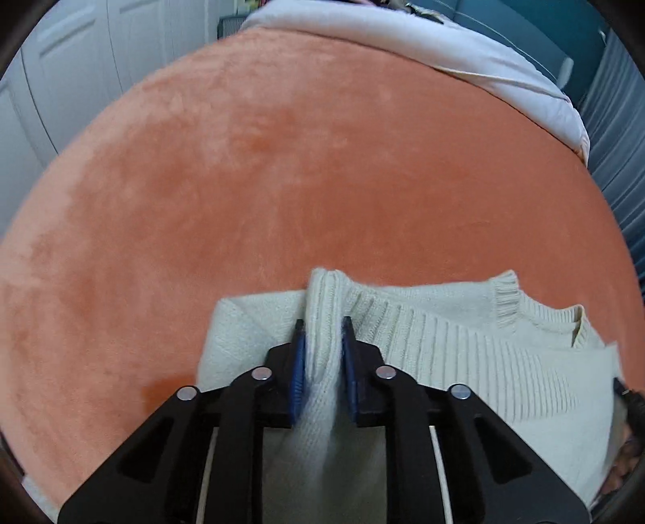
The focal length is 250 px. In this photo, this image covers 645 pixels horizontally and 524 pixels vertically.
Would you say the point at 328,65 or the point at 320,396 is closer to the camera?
the point at 320,396

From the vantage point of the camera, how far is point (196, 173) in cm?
17.4

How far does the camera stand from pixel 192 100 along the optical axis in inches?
9.10

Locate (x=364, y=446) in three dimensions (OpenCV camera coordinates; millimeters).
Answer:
(21, 87, 93)

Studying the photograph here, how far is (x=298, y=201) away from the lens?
0.176 metres

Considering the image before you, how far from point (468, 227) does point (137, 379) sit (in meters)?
0.273

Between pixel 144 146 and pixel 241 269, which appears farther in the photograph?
pixel 144 146

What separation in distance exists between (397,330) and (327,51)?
59.4 centimetres

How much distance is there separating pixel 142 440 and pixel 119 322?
0.326 feet

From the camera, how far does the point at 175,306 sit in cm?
12.4

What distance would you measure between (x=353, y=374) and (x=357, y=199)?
139mm

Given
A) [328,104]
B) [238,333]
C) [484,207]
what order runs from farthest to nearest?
[328,104]
[484,207]
[238,333]

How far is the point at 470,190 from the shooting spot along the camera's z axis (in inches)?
8.85

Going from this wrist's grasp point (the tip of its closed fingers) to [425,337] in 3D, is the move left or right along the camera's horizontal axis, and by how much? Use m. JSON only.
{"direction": "right", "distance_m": 0.060}

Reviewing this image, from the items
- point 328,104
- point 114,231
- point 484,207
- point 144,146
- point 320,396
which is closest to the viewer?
point 320,396

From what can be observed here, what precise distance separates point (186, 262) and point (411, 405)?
14.1 cm

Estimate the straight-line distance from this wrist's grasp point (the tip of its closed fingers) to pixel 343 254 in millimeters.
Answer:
52

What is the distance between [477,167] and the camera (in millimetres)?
256

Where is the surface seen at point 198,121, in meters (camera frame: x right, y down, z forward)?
(-0.130, -0.150, 0.210)

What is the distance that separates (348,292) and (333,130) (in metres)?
0.179

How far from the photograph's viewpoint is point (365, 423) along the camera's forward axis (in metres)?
0.064

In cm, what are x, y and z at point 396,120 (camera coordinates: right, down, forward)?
(9.5, -18.1, 26.9)

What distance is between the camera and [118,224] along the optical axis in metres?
0.140

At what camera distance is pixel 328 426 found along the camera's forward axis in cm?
8.8

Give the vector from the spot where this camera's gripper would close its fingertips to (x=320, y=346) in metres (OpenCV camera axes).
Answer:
(0.000, 0.002, -0.025)

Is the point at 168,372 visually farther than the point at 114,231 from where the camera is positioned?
No

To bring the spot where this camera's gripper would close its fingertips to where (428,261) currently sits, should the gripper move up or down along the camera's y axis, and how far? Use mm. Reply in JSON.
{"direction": "up", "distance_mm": 36}
